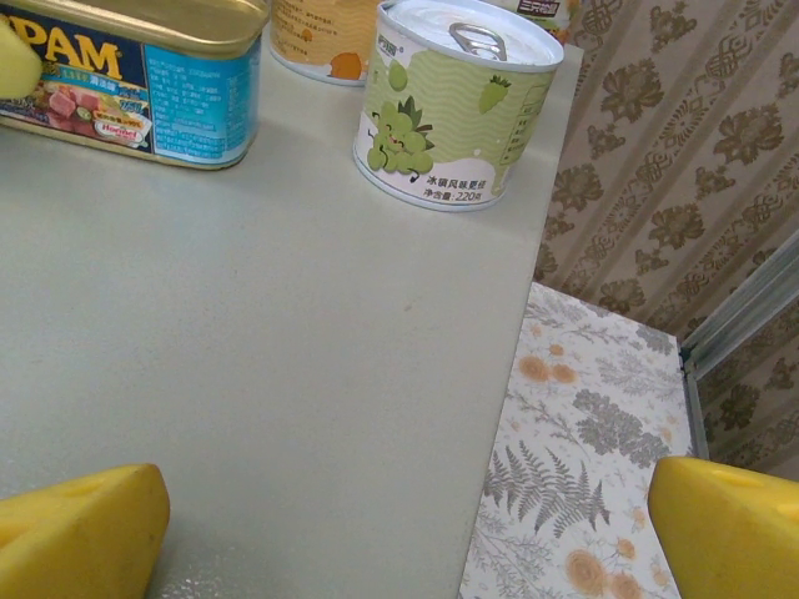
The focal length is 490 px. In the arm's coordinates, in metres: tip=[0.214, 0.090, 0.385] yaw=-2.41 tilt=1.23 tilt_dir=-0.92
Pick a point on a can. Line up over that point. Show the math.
Can: pixel (462, 69)
Spot straight below the gripper: (385, 530)
Offset right in the picture ≈ 0.014 m
Offset up in the picture ≈ 0.130 m
Picture right, in the arm's axes = (cos(yaw), sin(yaw)) = (cos(-2.41), sin(-2.41)) = (-0.744, -0.668)
Picture up, in the arm's axes = (-sin(yaw), cos(yaw)) = (0.668, -0.744)
Move = offset right × picture right + offset up × picture up = 0.014 × (-0.744, -0.668) + 0.130 × (0.668, -0.744) = (0.076, -0.106) m
Target = tip + move = (0.214, 0.090) + (0.076, -0.106) = (0.290, -0.016) m
Length of the move = √(0.076² + (-0.106)²) = 0.130 m
Lined up before moving (within 0.02 m)? 0.130 ≥ 0.02, so no
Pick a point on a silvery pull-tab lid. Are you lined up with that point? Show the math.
Silvery pull-tab lid: pixel (472, 44)
Spot straight below the gripper: (385, 530)
Offset right in the picture ≈ 0.018 m
Offset up in the picture ≈ 0.148 m
Picture right, in the arm's axes = (cos(yaw), sin(yaw)) = (cos(-2.41), sin(-2.41)) = (-0.744, -0.668)
Picture up, in the arm's axes = (-sin(yaw), cos(yaw)) = (0.668, -0.744)
Move = offset right × picture right + offset up × picture up = 0.018 × (-0.744, -0.668) + 0.148 × (0.668, -0.744) = (0.085, -0.122) m
Target = tip + move = (0.214, 0.090) + (0.085, -0.122) = (0.299, -0.032) m
Length of the move = √(0.085² + (-0.122)²) = 0.149 m
Lined up (within 0.02 m)? 0.149 ≥ 0.02, so no
